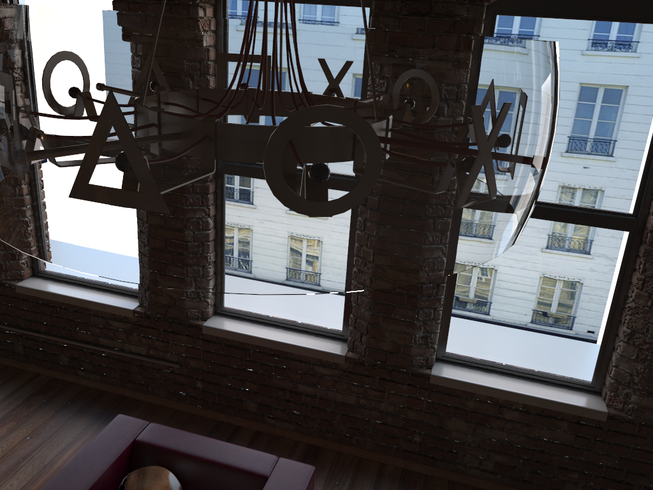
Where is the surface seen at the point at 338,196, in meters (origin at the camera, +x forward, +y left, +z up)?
(0.49, -0.01, 0.02)

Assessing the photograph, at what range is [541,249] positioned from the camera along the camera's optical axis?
3.07 metres

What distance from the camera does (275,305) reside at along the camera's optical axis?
3.65 meters

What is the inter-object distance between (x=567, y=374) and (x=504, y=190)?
305cm

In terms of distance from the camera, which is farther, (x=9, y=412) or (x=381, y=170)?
(x=9, y=412)

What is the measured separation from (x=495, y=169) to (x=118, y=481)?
2.73 m

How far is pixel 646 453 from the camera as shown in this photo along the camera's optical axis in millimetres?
3057

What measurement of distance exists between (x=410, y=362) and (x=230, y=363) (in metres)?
1.19

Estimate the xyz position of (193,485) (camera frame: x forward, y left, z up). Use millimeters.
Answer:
(2664, 627, -1258)

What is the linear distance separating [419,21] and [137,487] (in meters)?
2.48

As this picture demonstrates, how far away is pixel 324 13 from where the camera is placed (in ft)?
9.99

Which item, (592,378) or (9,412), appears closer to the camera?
(592,378)

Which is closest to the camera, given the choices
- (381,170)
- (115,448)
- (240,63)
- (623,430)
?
(240,63)

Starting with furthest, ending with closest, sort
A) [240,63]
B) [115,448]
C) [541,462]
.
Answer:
[541,462] > [115,448] > [240,63]

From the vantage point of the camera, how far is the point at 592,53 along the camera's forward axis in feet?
9.01

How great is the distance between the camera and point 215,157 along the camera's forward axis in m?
0.46

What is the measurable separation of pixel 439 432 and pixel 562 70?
215cm

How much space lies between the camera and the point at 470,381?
3.24 meters

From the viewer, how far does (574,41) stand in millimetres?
2753

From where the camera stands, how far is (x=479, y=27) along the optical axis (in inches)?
104

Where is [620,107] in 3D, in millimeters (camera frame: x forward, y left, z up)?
(2781, -1446, 548)

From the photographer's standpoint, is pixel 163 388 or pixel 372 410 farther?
pixel 163 388

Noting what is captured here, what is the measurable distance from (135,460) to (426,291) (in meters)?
1.72
